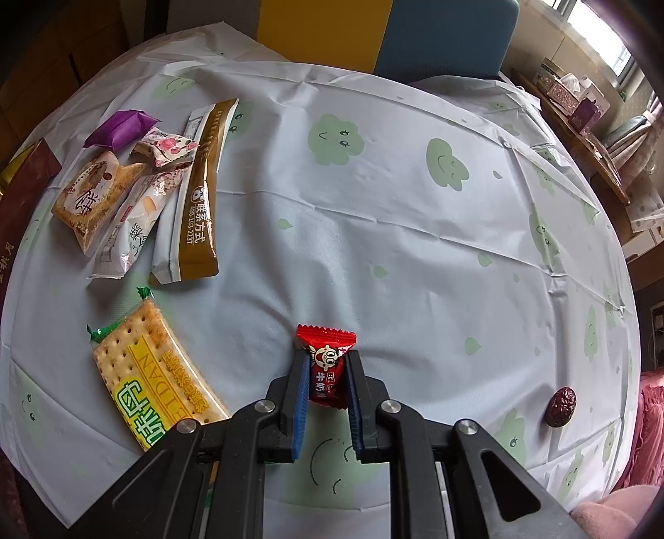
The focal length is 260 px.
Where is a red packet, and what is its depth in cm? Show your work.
Pixel: (328, 345)
Edge pixels: (316, 403), (327, 328)
Apparent size = √((327 - 316)² + (403 - 328)²) = 76 px
Physical size ≈ 3.6 cm
Depth = focal length × physical size / apparent size = 260 × 3.6 / 76 = 12.3 cm
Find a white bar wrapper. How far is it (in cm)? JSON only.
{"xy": [185, 249], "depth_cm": 12.0}
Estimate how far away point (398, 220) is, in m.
0.16
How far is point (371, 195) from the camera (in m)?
0.16
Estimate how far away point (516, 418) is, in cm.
12.0
